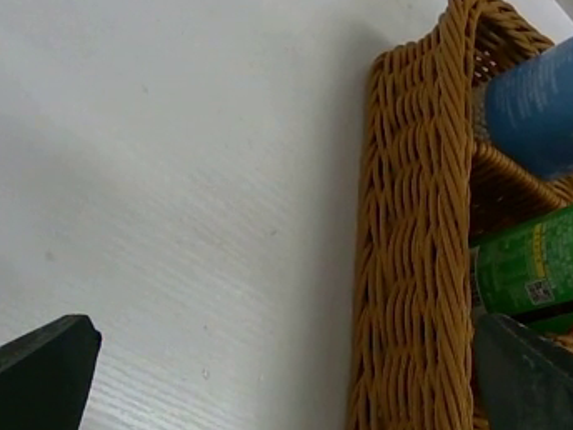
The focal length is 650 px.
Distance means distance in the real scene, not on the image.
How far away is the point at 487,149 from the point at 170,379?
16.3cm

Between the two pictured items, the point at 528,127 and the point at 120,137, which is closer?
the point at 120,137

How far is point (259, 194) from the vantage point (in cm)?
27.4

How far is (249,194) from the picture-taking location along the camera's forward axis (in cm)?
27.0

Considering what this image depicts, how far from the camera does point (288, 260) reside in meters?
0.272

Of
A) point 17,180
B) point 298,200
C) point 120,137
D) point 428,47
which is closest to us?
point 17,180

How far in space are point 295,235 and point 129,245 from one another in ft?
0.256

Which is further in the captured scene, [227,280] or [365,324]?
[365,324]

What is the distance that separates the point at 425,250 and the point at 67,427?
0.161 metres

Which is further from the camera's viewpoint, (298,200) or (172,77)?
(298,200)

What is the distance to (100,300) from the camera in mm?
215

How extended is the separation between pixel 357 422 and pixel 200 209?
105 mm

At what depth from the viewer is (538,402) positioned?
0.348ft

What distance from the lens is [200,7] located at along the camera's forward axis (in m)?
0.289

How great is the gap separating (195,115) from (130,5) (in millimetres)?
50

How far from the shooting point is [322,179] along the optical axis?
0.301 meters

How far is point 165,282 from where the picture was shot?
0.232 metres

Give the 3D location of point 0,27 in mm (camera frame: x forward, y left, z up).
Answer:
(226, 97, 63)

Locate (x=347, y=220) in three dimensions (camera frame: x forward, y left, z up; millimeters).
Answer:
(302, -28, -3)

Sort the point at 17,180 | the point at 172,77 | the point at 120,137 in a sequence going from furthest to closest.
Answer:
the point at 172,77, the point at 120,137, the point at 17,180

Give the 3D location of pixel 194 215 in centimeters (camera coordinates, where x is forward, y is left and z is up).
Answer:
(25.0, 3.5, -0.1)

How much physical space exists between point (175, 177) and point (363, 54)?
152mm

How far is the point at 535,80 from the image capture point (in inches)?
11.57
